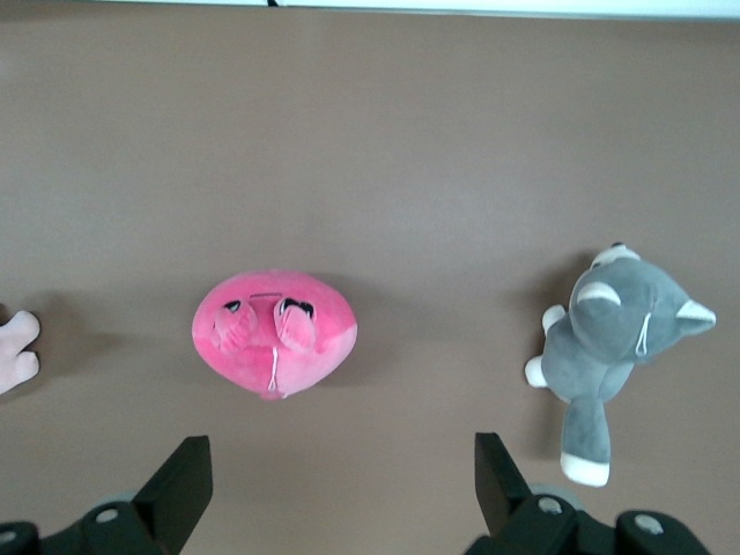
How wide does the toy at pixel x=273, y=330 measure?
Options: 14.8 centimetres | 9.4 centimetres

14.8 centimetres

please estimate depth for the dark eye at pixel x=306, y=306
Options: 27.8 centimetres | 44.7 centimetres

44.7 centimetres

